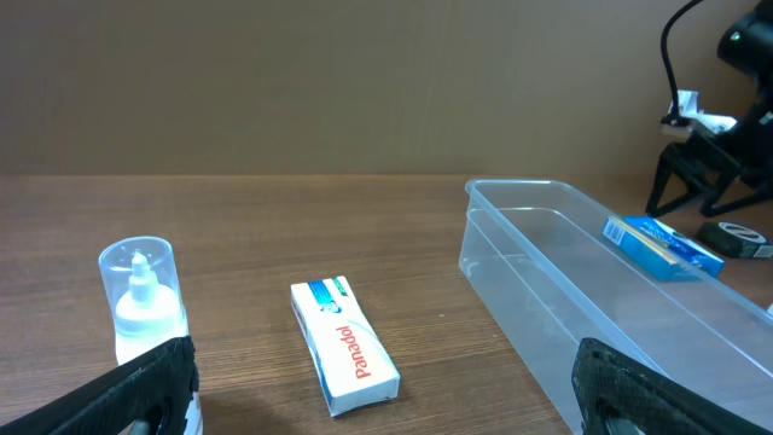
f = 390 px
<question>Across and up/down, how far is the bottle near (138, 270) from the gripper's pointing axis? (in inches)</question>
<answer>4.6 in left, then 1.2 in down</answer>
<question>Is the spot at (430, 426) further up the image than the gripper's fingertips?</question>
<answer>No</answer>
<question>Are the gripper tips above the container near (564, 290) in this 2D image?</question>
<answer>No</answer>
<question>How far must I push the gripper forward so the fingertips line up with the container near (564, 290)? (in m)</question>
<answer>0.152 m</answer>
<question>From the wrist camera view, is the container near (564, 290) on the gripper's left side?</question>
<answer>No</answer>
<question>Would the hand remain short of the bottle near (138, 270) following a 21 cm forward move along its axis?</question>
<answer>No</answer>
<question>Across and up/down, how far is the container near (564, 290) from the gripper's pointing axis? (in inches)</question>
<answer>4.9 in right, then 3.7 in down</answer>
